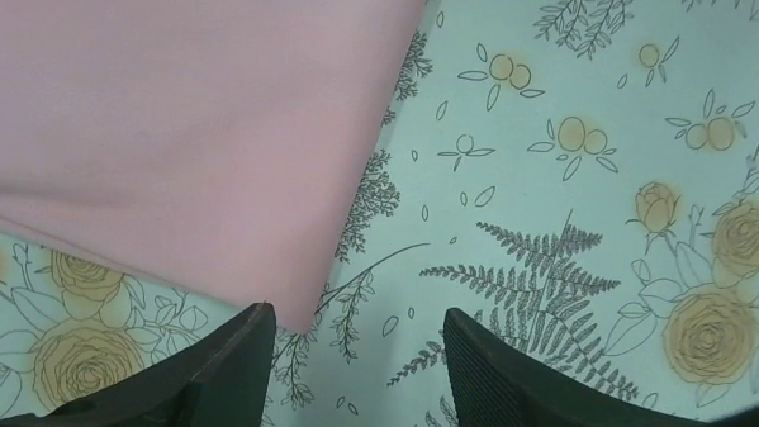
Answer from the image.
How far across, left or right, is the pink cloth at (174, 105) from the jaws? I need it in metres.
Left 0.064 m.
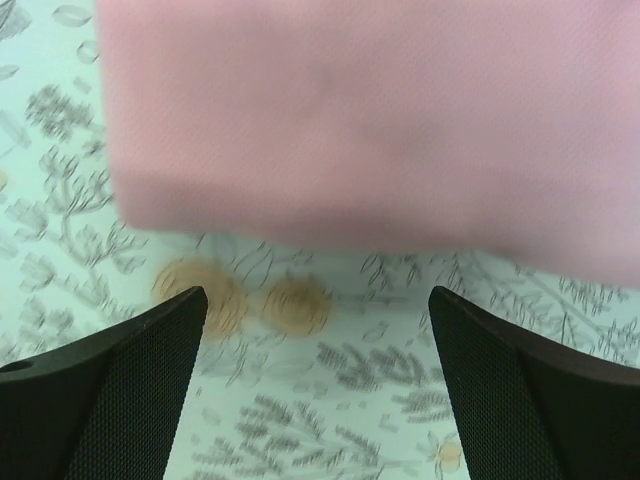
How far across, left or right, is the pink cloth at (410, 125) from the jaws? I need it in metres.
Right 0.032 m.
